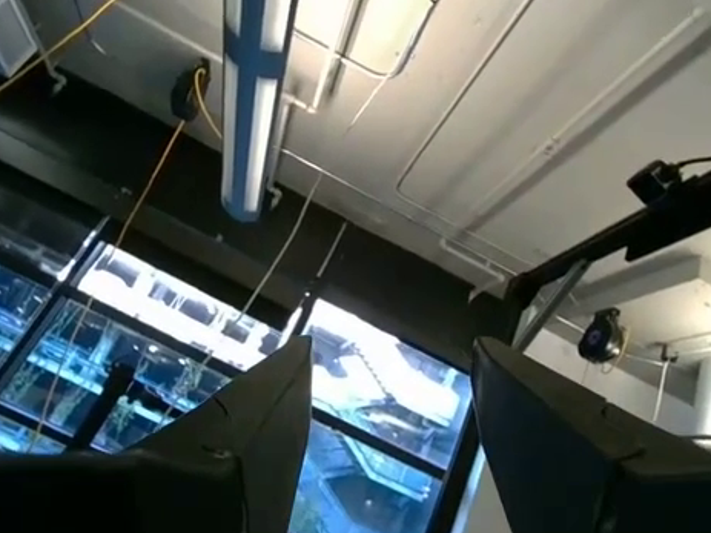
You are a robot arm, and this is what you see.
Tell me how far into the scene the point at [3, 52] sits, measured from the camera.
About 3.18 meters.
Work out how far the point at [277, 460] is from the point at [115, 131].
About 4.13 meters.
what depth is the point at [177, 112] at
About 3.19 meters.
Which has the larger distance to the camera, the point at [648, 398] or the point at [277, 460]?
The point at [648, 398].
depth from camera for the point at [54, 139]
About 3.55 meters.
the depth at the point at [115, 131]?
About 3.66 meters.
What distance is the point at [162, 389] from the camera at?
About 3.41 meters.
